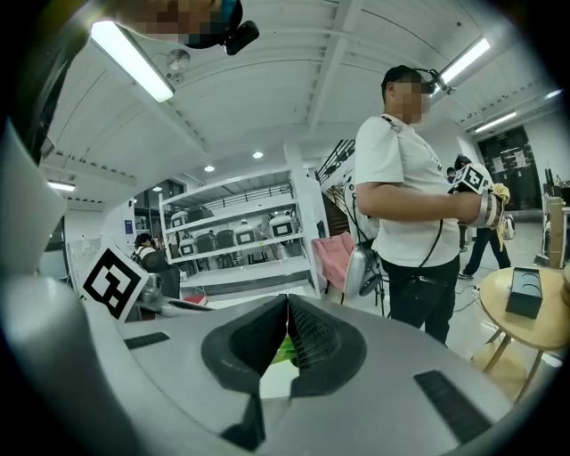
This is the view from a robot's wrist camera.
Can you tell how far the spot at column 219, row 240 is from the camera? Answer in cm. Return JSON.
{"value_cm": 178.9}
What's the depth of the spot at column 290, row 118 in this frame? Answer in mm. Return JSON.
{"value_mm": 1905}
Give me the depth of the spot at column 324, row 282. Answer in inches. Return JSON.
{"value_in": 82.3}
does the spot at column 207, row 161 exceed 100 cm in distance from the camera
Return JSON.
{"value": true}
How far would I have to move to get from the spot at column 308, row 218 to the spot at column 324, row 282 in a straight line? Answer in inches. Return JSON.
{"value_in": 42.6}
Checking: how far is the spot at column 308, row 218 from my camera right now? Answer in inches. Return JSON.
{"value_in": 79.5}
